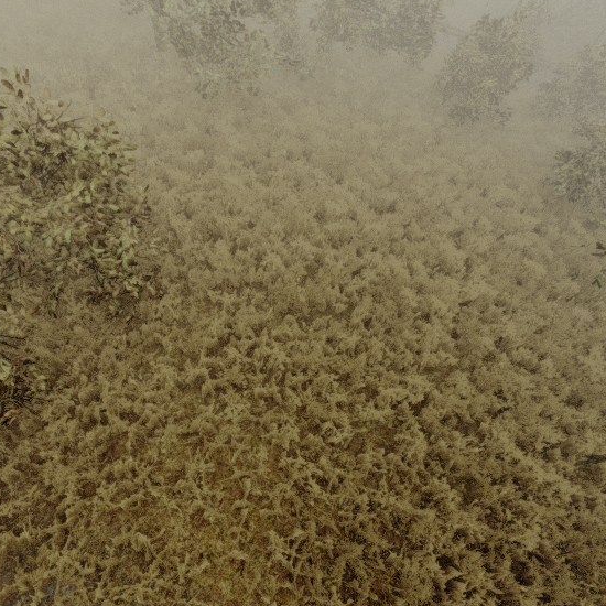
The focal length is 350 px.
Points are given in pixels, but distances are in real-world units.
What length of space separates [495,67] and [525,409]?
13521 mm

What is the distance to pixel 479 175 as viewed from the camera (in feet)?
42.1

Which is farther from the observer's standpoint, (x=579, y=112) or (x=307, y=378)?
(x=579, y=112)

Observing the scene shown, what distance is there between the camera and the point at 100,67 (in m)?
11.9

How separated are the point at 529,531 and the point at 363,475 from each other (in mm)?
2583

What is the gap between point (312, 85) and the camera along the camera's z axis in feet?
46.1

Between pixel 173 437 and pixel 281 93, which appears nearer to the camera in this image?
pixel 173 437

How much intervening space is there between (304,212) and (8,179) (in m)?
5.84

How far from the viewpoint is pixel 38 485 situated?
480 cm

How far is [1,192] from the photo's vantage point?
4.49m

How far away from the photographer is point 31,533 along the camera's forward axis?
14.6 feet

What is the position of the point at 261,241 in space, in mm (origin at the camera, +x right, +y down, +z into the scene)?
(-1012, -1463, 8468)

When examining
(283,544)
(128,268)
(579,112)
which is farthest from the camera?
(579,112)

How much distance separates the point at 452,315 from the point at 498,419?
226cm

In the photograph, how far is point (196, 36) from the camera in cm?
1036

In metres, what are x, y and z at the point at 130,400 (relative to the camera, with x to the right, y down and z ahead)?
(-2.75, 1.55, 5.47)

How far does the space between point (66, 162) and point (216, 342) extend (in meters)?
3.65

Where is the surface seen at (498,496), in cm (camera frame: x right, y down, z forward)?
(319, 317, 585)

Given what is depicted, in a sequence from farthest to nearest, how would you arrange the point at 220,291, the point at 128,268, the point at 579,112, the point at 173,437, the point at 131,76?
the point at 579,112, the point at 131,76, the point at 220,291, the point at 128,268, the point at 173,437

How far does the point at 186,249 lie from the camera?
7400mm

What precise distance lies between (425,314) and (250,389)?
15.2 feet

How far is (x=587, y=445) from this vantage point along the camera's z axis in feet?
22.2

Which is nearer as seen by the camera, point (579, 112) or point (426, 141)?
point (426, 141)
